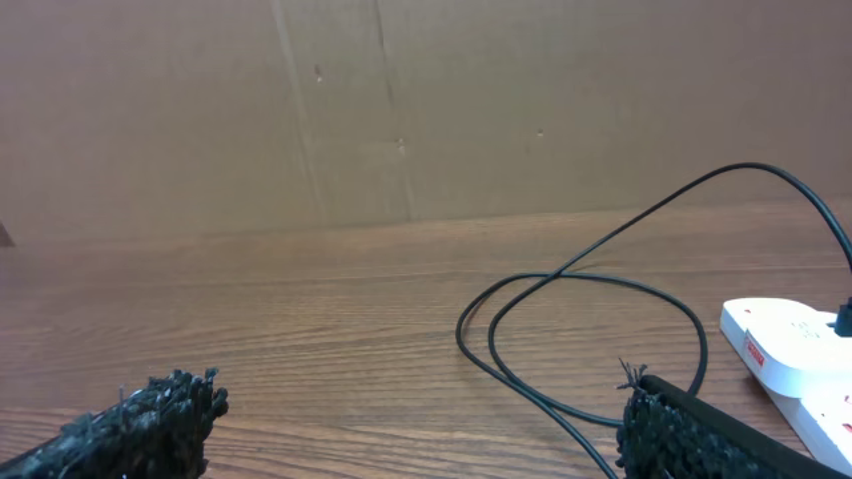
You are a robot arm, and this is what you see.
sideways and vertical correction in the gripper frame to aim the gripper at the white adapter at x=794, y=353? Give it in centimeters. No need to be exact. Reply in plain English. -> To center the white adapter at x=794, y=353 on the tool axis, the gripper moves 22cm to the right and 10cm down.
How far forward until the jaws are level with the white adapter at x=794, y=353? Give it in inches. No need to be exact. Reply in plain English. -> Projected onto the approach axis, the distance from the fingertips to the white adapter at x=794, y=353 comes to 5in.
